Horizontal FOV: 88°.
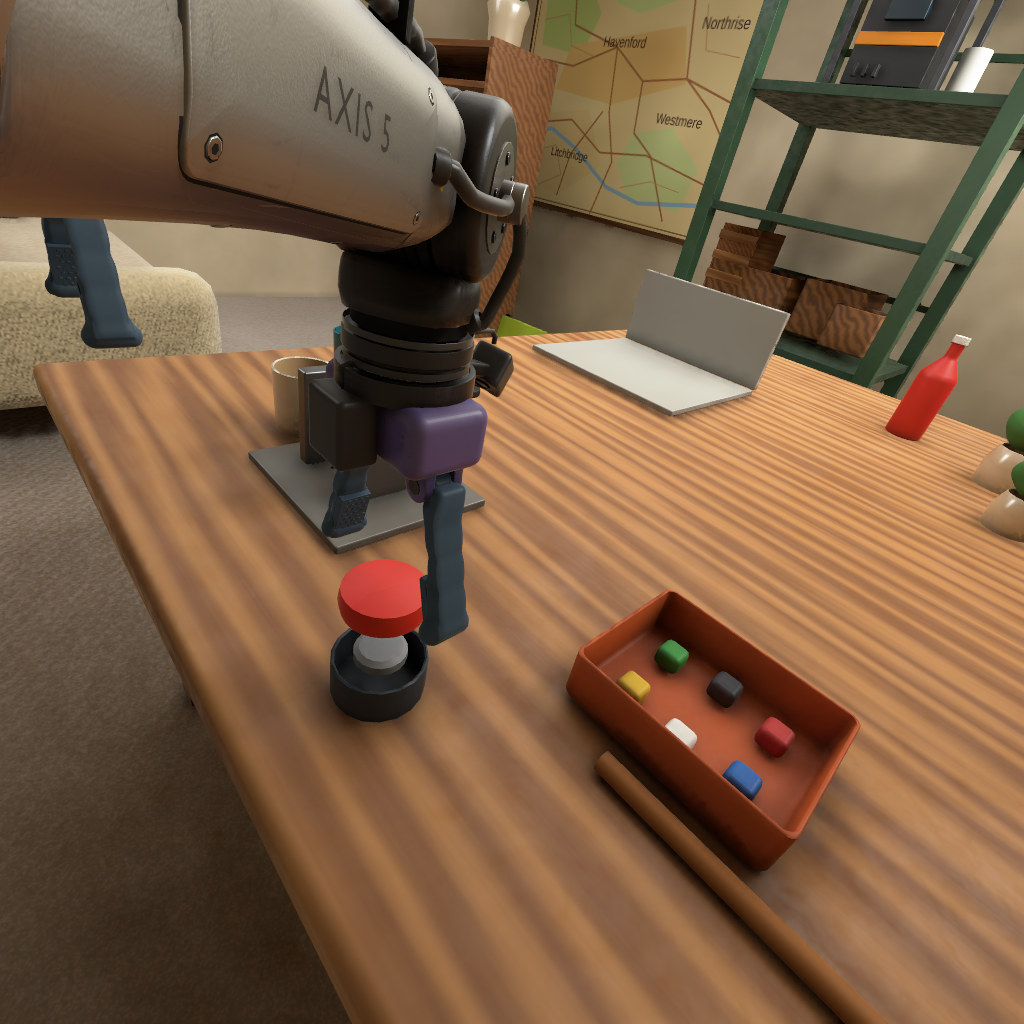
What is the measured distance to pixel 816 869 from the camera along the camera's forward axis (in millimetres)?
396

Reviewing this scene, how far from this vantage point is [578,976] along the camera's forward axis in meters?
0.32

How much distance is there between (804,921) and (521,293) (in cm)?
480.2

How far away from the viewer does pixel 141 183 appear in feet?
0.25

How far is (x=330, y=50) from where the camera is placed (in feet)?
0.34

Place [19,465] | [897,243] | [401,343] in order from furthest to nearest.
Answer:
[897,243] > [19,465] > [401,343]

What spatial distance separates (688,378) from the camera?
1.41m

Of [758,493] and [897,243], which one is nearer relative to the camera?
[758,493]

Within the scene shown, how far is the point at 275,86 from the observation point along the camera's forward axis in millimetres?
90

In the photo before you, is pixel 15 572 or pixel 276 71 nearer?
pixel 276 71

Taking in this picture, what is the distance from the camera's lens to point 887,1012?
32.9 cm

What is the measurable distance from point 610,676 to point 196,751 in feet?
3.39

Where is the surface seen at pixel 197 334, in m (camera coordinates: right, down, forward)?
(-1.092, -0.616, 1.842)

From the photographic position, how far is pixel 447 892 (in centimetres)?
33.8

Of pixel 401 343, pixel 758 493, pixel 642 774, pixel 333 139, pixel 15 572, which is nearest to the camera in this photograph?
pixel 333 139

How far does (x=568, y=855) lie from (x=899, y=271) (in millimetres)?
3442

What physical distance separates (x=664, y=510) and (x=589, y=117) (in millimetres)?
4012

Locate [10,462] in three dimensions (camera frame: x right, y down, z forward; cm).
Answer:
(-169.9, -16.8, 179.8)

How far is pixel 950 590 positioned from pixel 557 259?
411.4cm

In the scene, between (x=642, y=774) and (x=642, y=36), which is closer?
(x=642, y=774)

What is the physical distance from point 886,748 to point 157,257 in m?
4.36

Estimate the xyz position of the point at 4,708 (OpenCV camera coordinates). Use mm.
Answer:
(-1070, 414, 1118)

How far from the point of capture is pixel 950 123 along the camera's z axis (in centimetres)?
205.2
